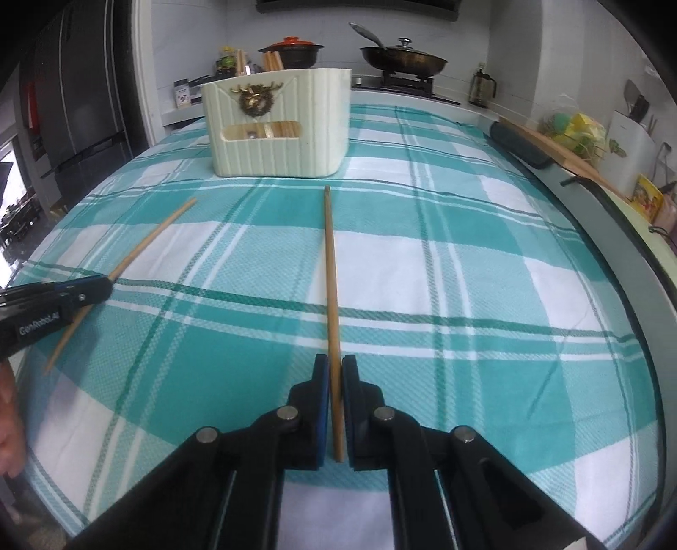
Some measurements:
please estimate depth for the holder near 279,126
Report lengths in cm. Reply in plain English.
From where the picture was taken, the holder near 279,126 is about 22.5cm away.
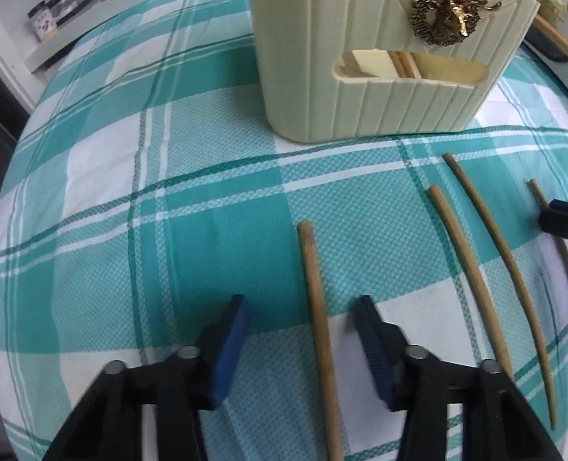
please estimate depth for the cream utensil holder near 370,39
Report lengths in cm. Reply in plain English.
From where the picture was taken, the cream utensil holder near 370,39 is about 8.7cm away.
